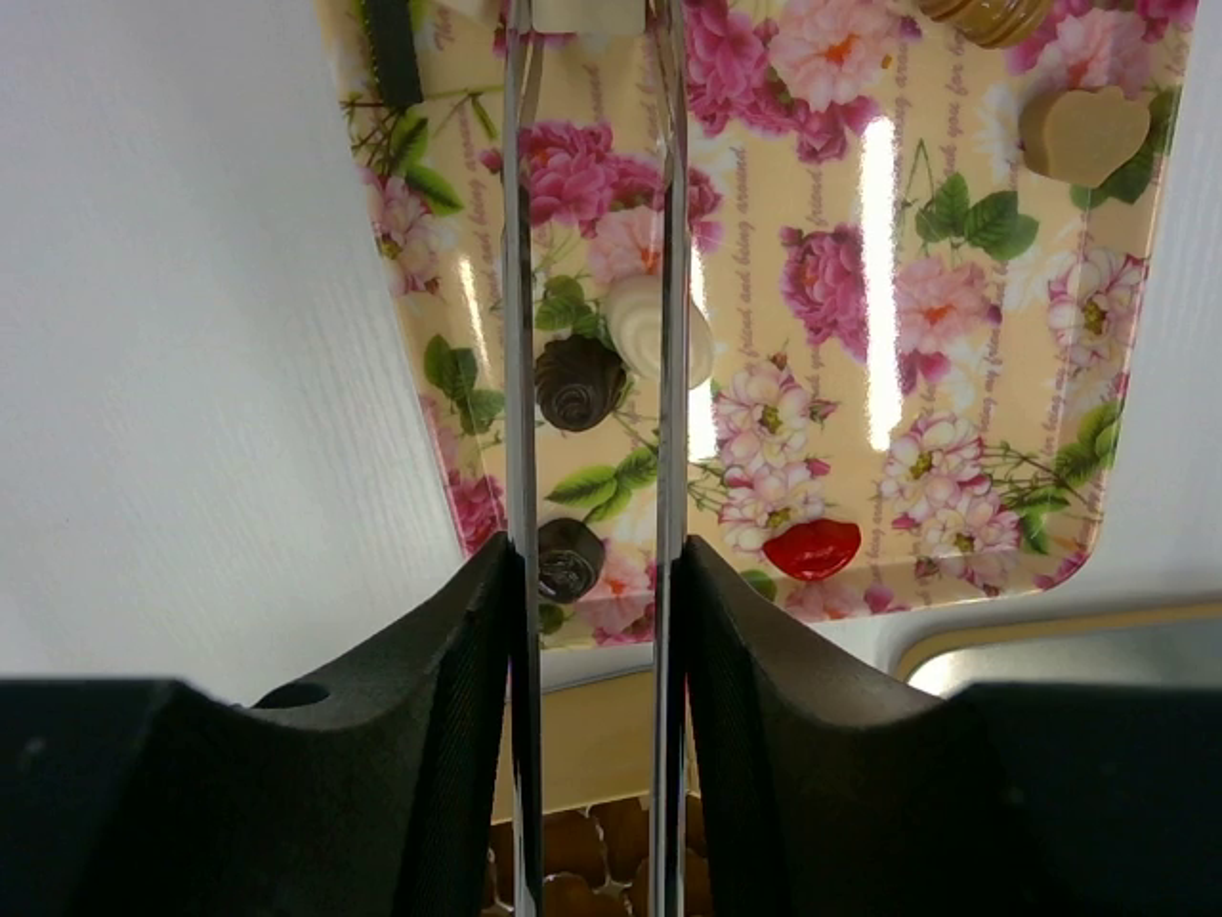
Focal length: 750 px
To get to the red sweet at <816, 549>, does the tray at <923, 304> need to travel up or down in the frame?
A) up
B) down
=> B
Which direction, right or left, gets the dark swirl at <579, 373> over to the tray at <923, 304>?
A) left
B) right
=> B
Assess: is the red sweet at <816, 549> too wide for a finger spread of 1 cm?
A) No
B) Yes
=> B
